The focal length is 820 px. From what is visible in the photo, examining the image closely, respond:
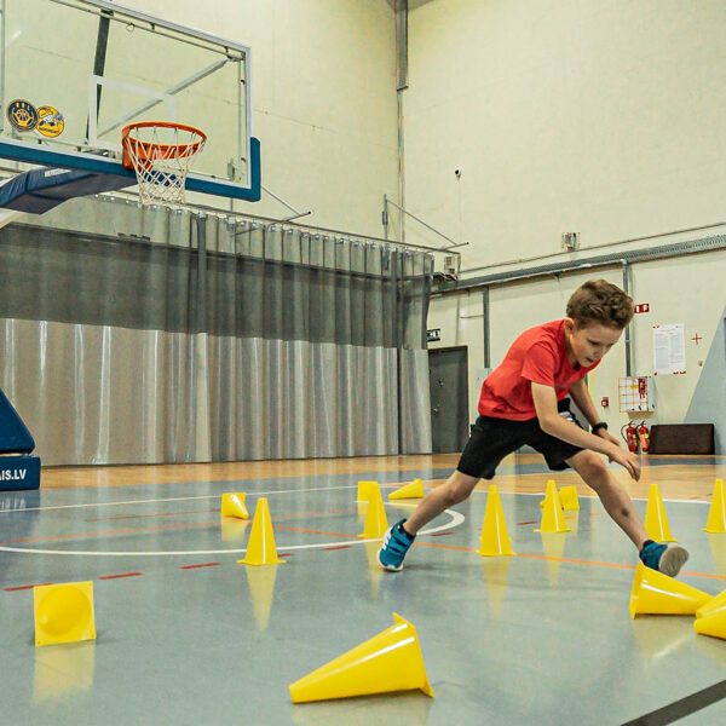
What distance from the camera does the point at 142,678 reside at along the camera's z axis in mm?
2033

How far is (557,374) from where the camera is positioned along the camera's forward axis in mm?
3277

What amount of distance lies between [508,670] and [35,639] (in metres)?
1.36

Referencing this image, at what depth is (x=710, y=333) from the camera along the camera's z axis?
44.8ft

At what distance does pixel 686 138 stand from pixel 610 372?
4.26 meters

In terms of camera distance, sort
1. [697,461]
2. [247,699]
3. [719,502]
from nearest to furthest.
[247,699] < [719,502] < [697,461]

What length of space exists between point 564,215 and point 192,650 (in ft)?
47.7

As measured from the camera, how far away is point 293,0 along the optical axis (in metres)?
16.7

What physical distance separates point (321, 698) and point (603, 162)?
14.8m

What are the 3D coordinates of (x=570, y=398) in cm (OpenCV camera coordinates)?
(100, 17, 393)

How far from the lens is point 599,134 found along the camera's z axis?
1525 centimetres

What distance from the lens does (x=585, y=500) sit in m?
6.63

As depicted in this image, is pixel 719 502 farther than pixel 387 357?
No

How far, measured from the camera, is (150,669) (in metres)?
2.10

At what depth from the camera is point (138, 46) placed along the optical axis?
733cm

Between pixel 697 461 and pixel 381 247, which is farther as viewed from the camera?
pixel 381 247

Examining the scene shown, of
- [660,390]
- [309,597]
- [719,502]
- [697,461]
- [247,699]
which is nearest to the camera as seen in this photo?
[247,699]

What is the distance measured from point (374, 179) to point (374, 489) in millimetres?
13752

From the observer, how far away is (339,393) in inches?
640

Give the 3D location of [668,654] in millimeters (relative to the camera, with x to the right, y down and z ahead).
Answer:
(826, 786, 2213)

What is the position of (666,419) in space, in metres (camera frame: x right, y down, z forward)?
(5.27, 0.98, 14.24)

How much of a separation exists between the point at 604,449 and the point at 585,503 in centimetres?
351
